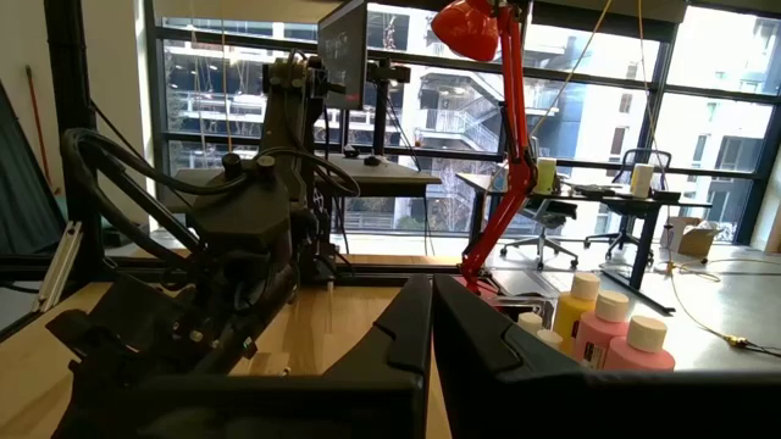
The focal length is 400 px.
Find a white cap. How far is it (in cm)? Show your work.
Location: (647, 334)
Edge pixels: (642, 350), (650, 317)
Size in the image = √((650 - 642)² + (350 - 317)²) = 34 px
Real size ≈ 2.9 cm
Depth = focal length · real size / size in the image = 400 · 2.9 / 34 = 34.1 cm
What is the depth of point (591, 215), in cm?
371.0
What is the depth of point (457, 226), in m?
3.680
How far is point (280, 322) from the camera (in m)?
0.606
